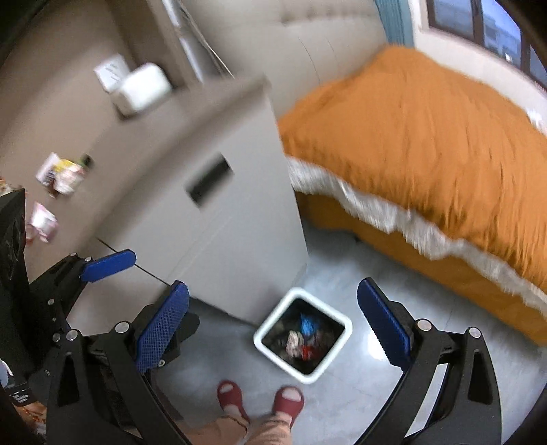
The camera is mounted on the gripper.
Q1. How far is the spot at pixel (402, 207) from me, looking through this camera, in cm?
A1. roughly 46.0 cm

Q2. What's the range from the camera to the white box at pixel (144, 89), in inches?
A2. roughly 12.5 in

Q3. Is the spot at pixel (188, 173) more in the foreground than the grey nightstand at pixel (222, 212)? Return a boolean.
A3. true

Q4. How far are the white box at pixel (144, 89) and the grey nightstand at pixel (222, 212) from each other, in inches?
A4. roughly 13.1 in

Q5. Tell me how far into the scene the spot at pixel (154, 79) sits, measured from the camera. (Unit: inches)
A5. roughly 12.7 in

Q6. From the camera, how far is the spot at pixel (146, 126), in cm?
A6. roughly 27.3 cm

